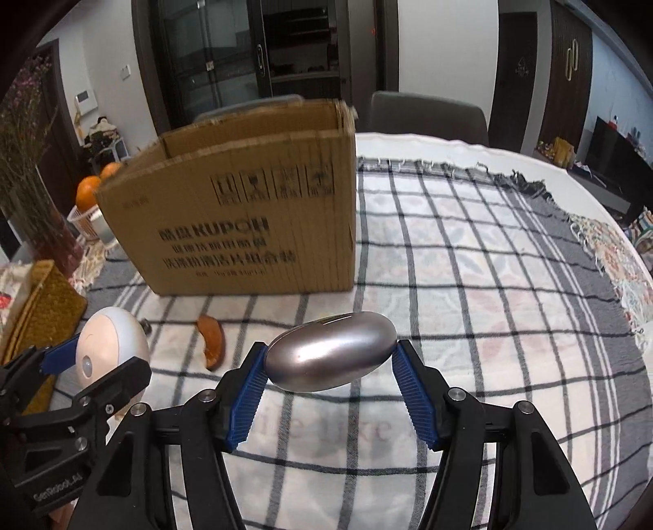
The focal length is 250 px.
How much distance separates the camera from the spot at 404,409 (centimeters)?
17cm.
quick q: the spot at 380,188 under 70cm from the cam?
Yep.
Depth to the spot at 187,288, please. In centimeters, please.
24cm.
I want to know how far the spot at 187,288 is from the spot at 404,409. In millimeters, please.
235mm.
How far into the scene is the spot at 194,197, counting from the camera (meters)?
0.15m.
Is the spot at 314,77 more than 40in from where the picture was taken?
Yep.
